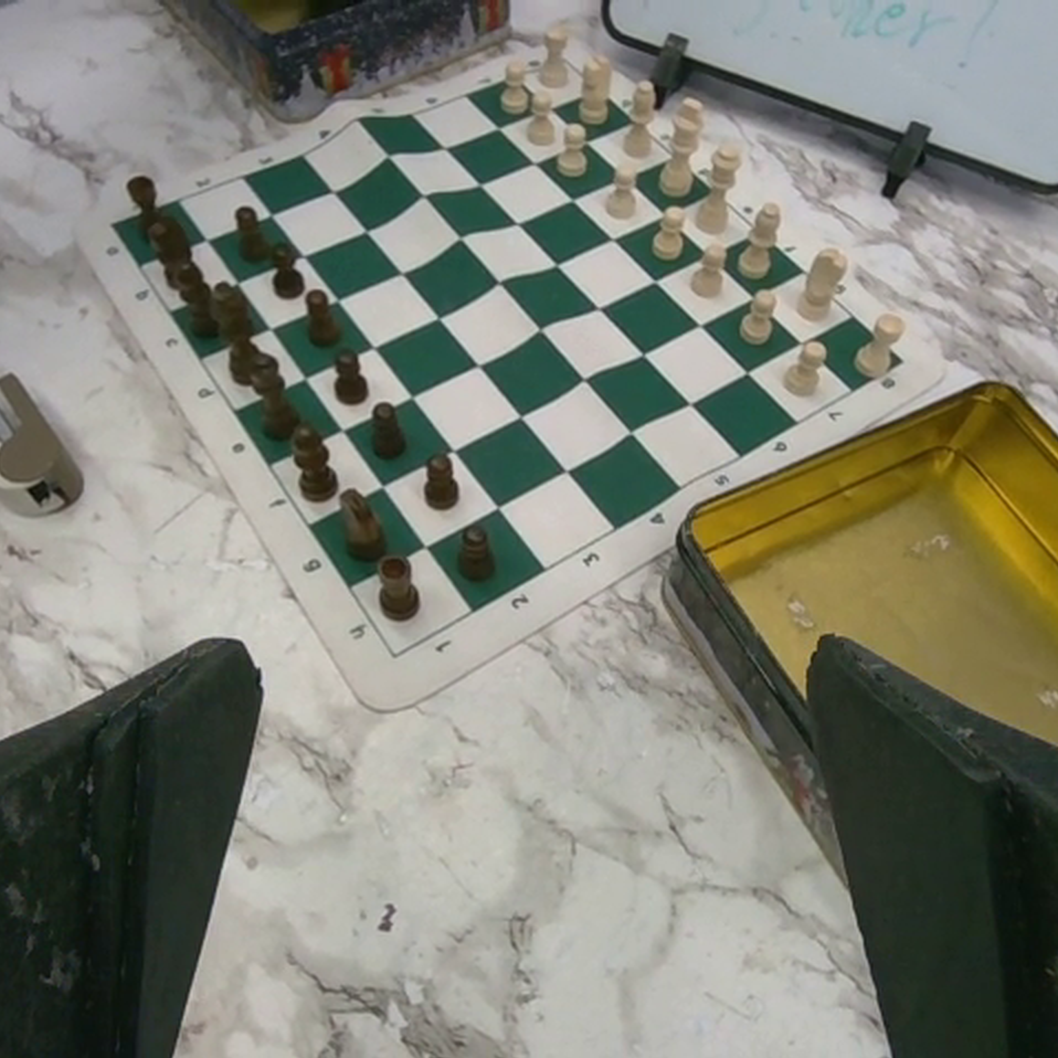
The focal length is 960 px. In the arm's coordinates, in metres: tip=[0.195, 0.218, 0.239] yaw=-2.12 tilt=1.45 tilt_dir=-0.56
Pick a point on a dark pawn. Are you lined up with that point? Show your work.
Dark pawn: at (396, 573)
Going straight down, the gripper lands at: (504, 941)
Offset right in the picture ≈ -0.046 m
Offset up in the picture ≈ 0.133 m
Picture right, in the arm's axes = (cos(yaw), sin(yaw)) = (cos(-2.12), sin(-2.12)) = (-0.522, -0.853)
Picture up, in the arm's axes = (-sin(yaw), cos(yaw)) = (0.853, -0.522)
Move = offset right · picture right + offset up · picture up = -0.046 · (-0.522, -0.853) + 0.133 · (0.853, -0.522) = (0.137, -0.030) m
New position = tip + move = (0.195, 0.218) + (0.137, -0.030) = (0.332, 0.188) m
Length of the move = √(0.137² + (-0.030)²) = 0.140 m
Lined up (within 0.02 m)? 0.140 ≥ 0.02, so no
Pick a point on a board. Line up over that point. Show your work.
Board: at (559, 369)
Going straight down, the gripper lands at: (504, 941)
Offset right in the picture ≈ 0.020 m
Offset up in the picture ≈ 0.258 m
Picture right, in the arm's axes = (cos(yaw), sin(yaw)) = (cos(-2.12), sin(-2.12)) = (-0.522, -0.853)
Picture up, in the arm's axes = (-sin(yaw), cos(yaw)) = (0.853, -0.522)
Move = offset right · picture right + offset up · picture up = 0.020 · (-0.522, -0.853) + 0.258 · (0.853, -0.522) = (0.210, -0.152) m
New position = tip + move = (0.195, 0.218) + (0.210, -0.152) = (0.405, 0.066) m
Length of the move = √(0.210² + (-0.152)²) = 0.259 m
Already lined up (within 0.02 m)? 0.259 ≥ 0.02, so no
